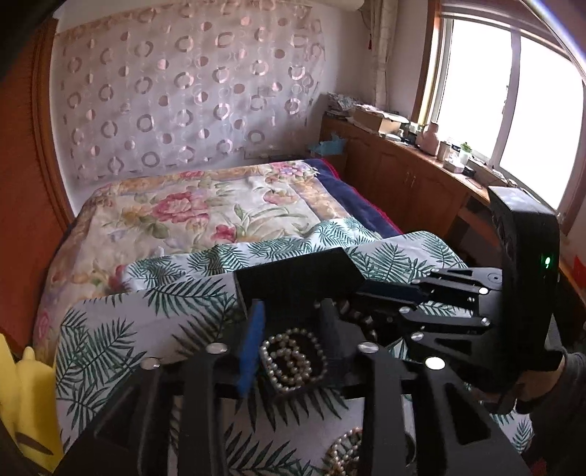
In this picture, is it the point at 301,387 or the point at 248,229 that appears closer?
the point at 301,387

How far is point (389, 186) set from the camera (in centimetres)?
147.9

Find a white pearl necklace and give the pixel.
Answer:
[293,361]

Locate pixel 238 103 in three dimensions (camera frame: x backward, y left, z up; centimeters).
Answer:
(-153.2, 44.6, 119.7)

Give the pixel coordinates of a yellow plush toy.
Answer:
[26,395]

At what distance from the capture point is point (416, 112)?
1.42 metres

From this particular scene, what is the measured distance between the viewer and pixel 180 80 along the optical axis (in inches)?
46.81

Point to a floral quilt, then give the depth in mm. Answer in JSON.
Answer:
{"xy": [205, 209], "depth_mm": 884}

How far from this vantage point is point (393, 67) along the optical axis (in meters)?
1.39

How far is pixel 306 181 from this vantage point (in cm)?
117.8

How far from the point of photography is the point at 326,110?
1878 mm

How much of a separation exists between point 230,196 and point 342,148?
1181 mm

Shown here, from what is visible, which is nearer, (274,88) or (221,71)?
(221,71)

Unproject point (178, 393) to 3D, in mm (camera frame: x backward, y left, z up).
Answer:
(-62, 42, -53)

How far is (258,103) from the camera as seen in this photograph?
1.59 metres

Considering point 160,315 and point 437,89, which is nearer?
point 160,315

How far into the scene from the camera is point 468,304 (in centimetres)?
13.5

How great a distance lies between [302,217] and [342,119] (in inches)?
55.51

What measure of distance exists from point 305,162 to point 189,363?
4.656ft

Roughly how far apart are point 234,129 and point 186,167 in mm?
534
